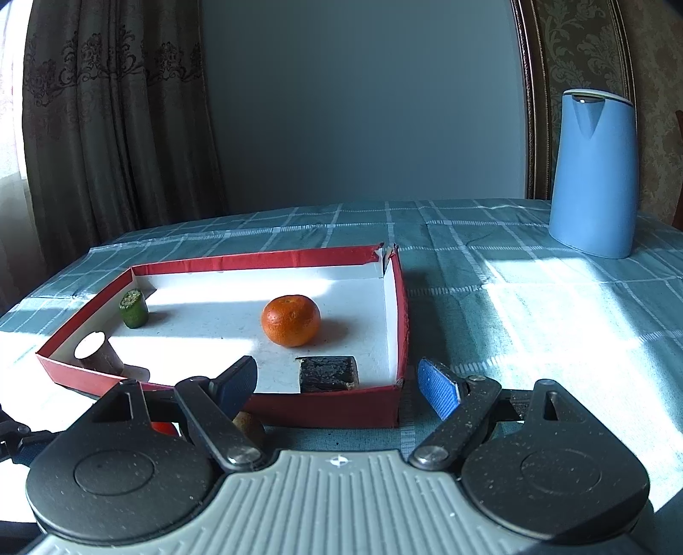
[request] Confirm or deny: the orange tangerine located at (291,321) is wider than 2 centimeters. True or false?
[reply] true
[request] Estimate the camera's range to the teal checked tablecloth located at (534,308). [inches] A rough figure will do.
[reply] 10 inches.
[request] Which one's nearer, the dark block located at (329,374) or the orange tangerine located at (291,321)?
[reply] The dark block is the nearer one.
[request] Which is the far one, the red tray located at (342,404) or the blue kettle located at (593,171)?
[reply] Looks like the blue kettle.
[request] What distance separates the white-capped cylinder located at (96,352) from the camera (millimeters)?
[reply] Estimated at 191 millimeters.
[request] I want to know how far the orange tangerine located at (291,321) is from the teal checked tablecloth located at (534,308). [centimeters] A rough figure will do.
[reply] That's roughly 21 centimeters.
